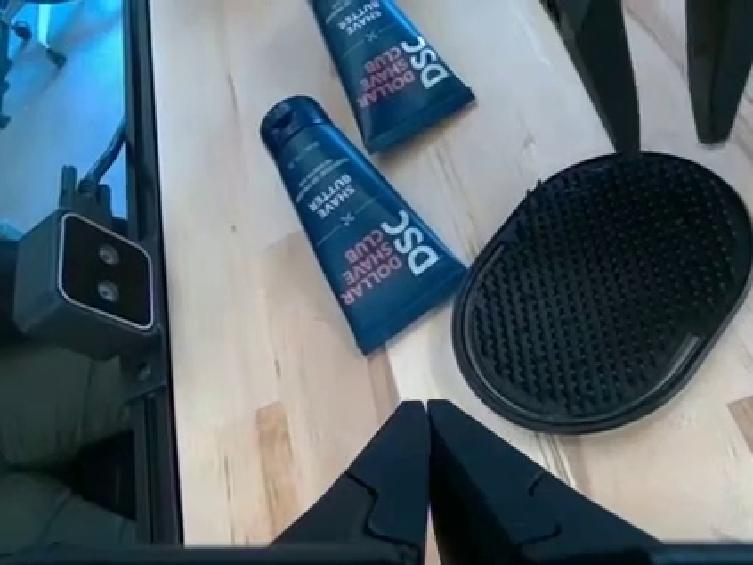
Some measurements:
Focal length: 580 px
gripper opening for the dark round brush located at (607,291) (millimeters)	96
